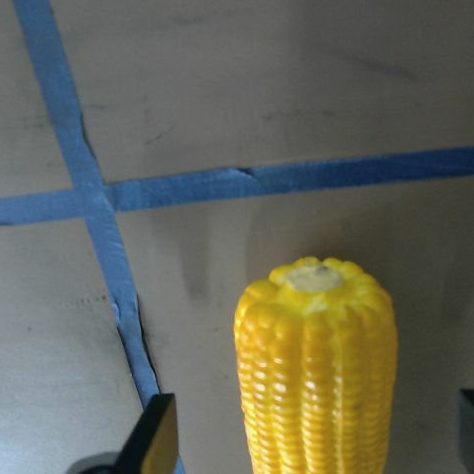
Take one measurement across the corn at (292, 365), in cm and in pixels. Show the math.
Physical size ≈ 4.8 cm
Edges: (237, 365), (396, 365)
Size in the image = 396 - 237 = 159 px
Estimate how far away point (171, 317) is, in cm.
17.2
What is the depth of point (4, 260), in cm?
15.9
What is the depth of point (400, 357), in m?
0.184
